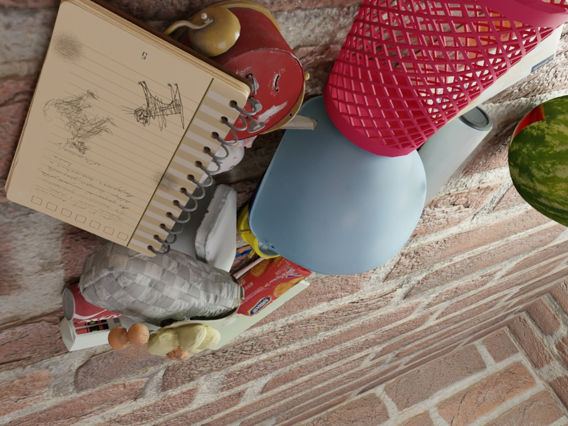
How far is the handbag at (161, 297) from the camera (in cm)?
62.1
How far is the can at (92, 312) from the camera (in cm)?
74.1
